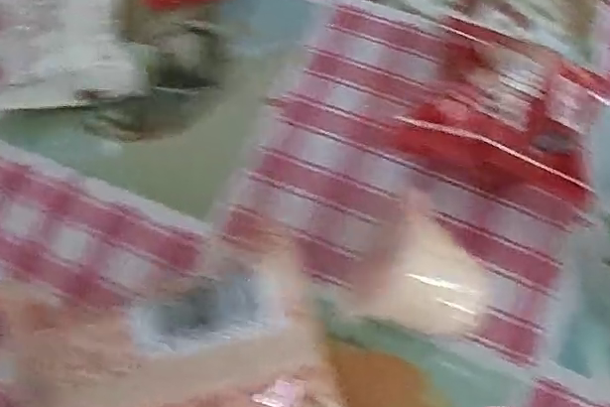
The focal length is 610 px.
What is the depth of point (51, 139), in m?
0.247
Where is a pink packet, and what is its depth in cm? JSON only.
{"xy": [166, 363], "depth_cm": 16.4}
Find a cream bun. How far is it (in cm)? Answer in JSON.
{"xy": [423, 275], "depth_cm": 17.2}
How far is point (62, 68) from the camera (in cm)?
23.6
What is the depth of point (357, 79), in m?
0.238
